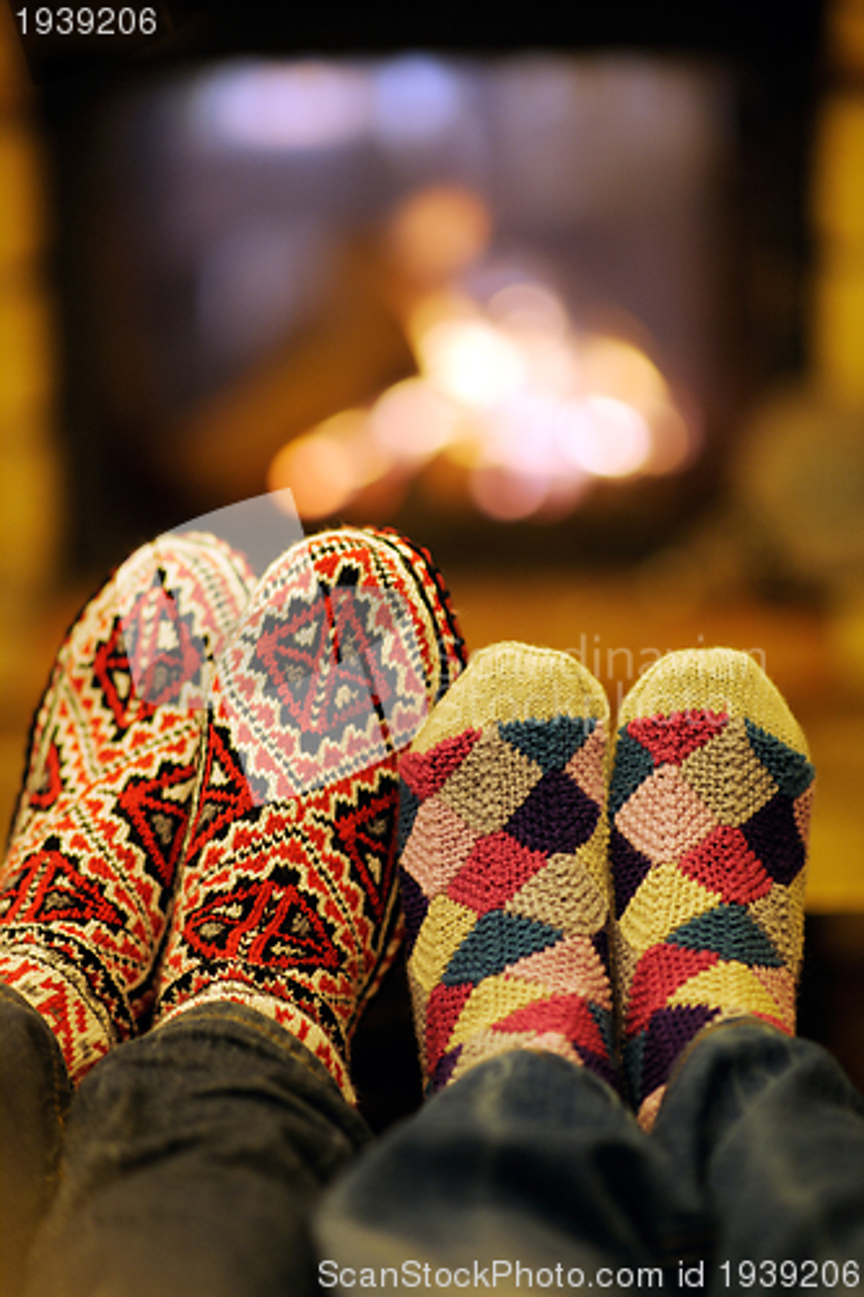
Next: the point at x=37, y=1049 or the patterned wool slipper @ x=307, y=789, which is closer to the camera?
the point at x=37, y=1049
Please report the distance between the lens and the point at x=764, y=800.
roughly 641 millimeters
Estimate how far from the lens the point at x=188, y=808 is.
roughly 704 millimeters
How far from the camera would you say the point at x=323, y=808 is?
roughly 673 millimeters
